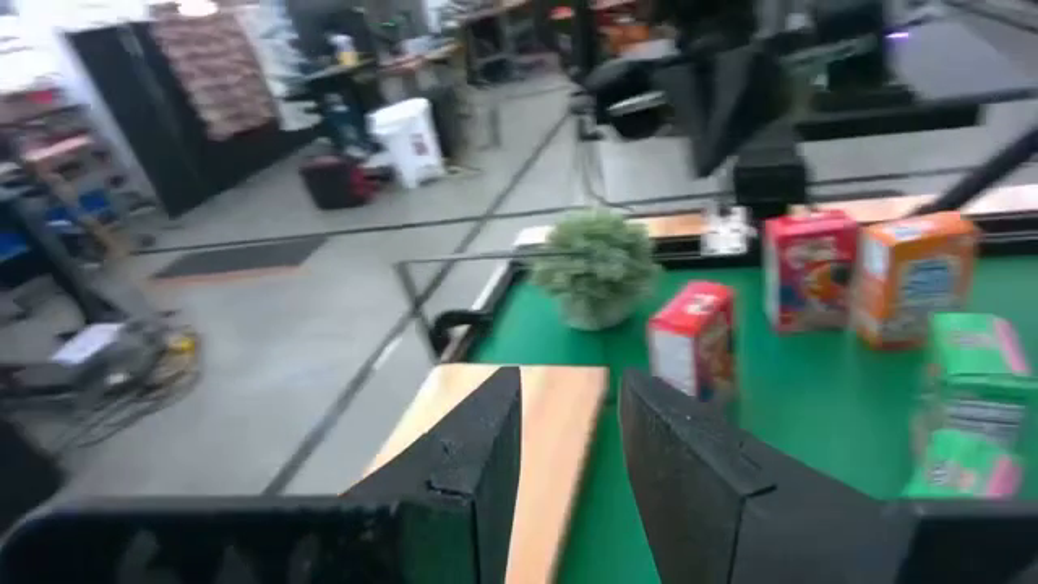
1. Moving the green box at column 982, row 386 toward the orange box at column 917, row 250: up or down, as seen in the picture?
up
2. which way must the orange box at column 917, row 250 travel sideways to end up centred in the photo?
left
